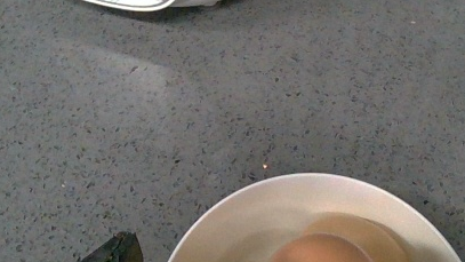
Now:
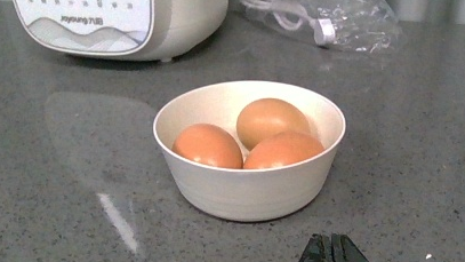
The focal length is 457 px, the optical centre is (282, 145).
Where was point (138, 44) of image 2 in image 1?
[163, 0]
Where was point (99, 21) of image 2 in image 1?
out of view
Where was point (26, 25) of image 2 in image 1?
out of view
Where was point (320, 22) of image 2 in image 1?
out of view
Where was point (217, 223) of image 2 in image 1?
out of view
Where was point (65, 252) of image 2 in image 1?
out of view
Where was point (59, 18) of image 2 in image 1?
out of view
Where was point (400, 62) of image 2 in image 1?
out of view
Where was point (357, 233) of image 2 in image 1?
out of view
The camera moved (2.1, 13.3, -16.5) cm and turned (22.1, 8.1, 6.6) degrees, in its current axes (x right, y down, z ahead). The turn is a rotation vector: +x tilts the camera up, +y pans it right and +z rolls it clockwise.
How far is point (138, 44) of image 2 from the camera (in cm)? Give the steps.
Match in image 1: (163, 0)
Lens distortion: small
With the camera's turn undone = (163, 0) rotated by (-22.1, -8.1, -6.6) degrees = (91, 197)
Parallax in y = 197 - 44 = 153 px
Pixels from centre = 197 - 145 = 52 px
Depth = (focal length · move down - pixels from centre · move ahead) / parallax = (457 · 13.3 - 52 · (-16.5)) / 153 = (6078.1 - (-858)) / 153 = 6936.1 / 153 = 45.3 cm
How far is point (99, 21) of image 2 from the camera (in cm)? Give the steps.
Match in image 1: out of view, so can't triangulate
Estimated depth ≈ 44.6 cm
